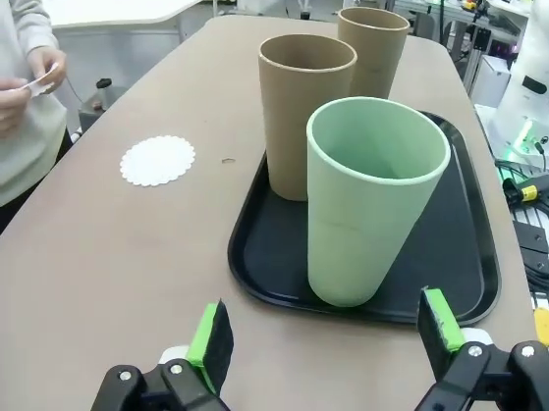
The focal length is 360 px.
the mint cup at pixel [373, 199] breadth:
7.3 cm.
